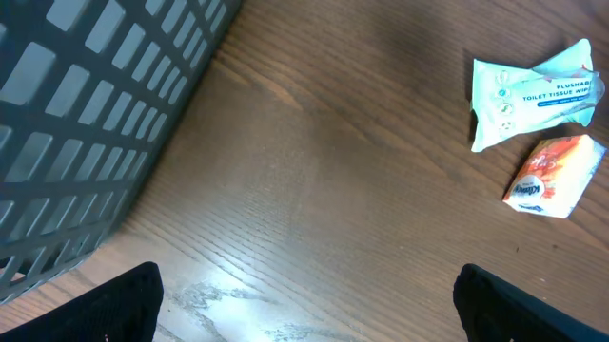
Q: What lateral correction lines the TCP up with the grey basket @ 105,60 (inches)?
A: 4.2 inches to the left
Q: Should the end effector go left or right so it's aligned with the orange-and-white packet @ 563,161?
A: Right
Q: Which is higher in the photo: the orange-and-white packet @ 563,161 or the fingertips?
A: The orange-and-white packet @ 563,161
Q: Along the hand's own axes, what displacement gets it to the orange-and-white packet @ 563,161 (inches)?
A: 8.8 inches to the right, 1.5 inches down, 6.8 inches forward
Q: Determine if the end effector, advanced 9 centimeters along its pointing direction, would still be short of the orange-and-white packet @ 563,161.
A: Yes
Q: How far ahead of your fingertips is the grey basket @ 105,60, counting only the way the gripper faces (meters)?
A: 0.102 meters
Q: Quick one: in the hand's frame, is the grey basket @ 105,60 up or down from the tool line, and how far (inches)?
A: 2.1 inches up
